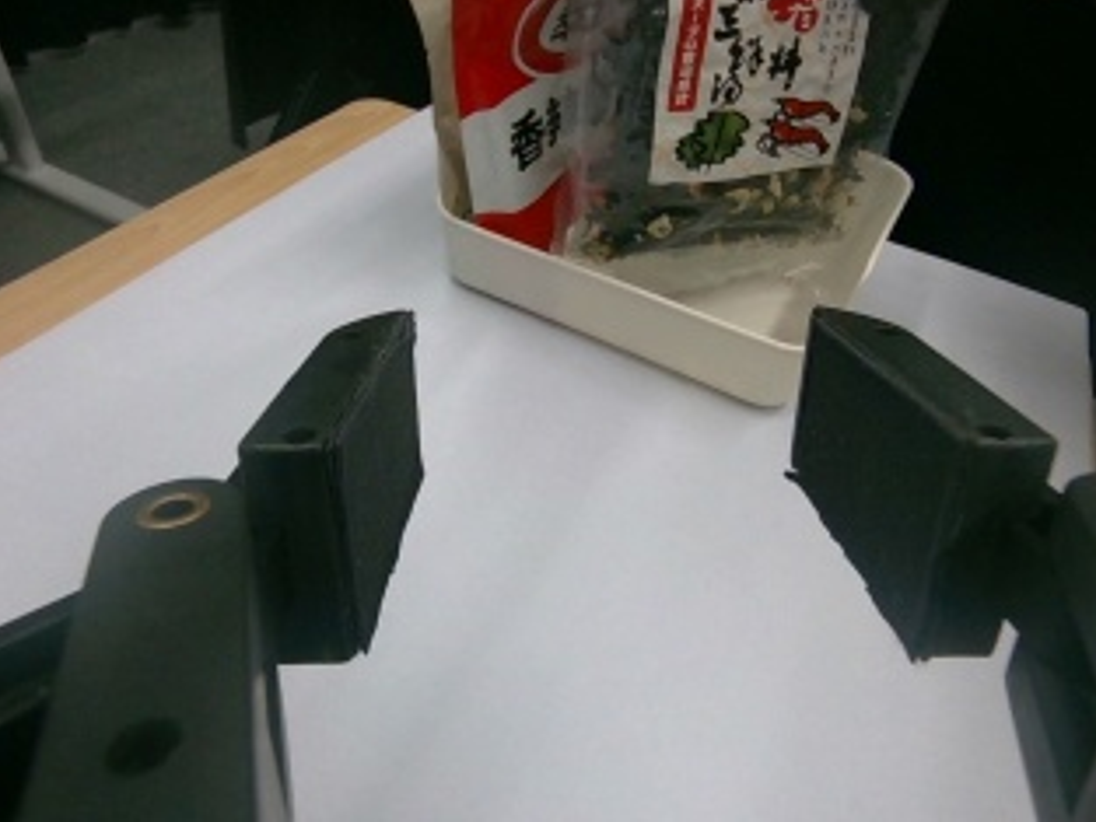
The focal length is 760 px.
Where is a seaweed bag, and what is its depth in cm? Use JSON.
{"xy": [744, 78], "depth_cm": 35.0}
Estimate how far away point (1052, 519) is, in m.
0.076
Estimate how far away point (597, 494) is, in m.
0.350
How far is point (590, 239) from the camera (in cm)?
40.2
